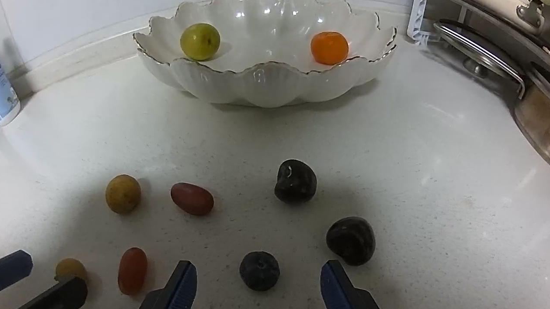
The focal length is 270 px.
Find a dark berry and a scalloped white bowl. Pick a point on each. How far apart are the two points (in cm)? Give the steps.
Dark berry: pixel (297, 182), depth ≈ 16.6 cm
Scalloped white bowl: pixel (263, 64), depth ≈ 15.8 cm
Difference in the image plane ≈ 7.8 cm
Depth difference = 16.6 - 15.8 = 0.8 cm
Straight-line distance = √(difference in the image plane² + depth difference²) = √(7.8² + 0.8²) = 7.8 cm
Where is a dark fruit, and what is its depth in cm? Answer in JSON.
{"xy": [350, 239], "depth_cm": 14.0}
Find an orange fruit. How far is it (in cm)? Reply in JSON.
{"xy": [328, 47], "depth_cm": 26.2}
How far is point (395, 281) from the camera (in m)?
0.142
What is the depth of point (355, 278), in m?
0.145
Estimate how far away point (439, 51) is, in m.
0.370
